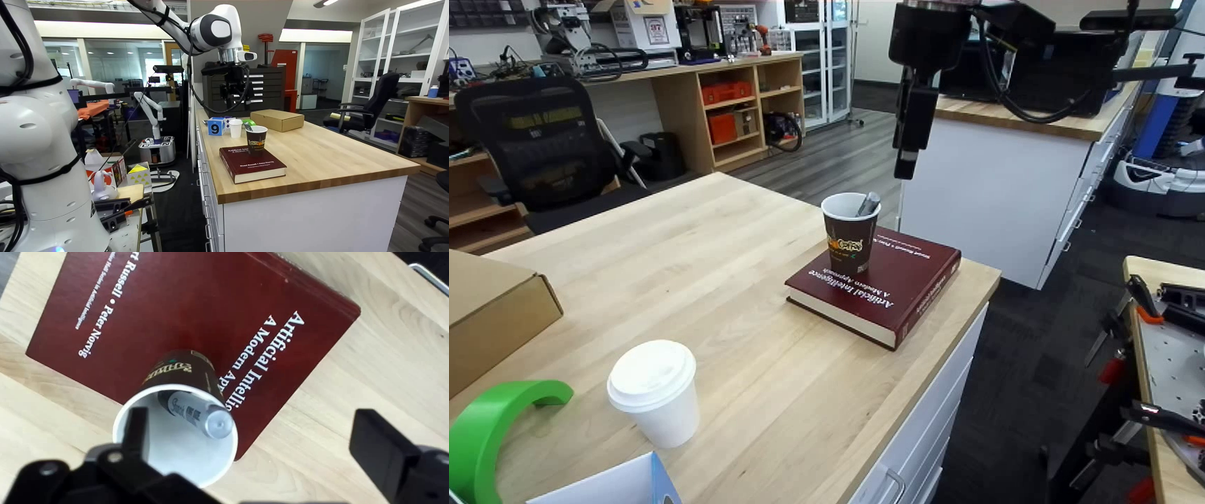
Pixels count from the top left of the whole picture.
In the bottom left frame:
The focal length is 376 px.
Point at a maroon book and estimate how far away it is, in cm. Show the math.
Pixel: (158, 300)
Edge pixels: (66, 256), (306, 376)
Size in the image = sqrt((306 - 66)**2 + (376 - 256)**2) = 268 px
True size ~ 24.1 cm
Distance from the camera = focal length * true size / size in the image = 376 * 24.1 / 268 = 33.8 cm
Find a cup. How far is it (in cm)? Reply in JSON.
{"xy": [184, 371], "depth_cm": 28.0}
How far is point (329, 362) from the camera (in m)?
0.386
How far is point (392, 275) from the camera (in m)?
0.346
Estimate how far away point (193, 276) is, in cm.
32.1
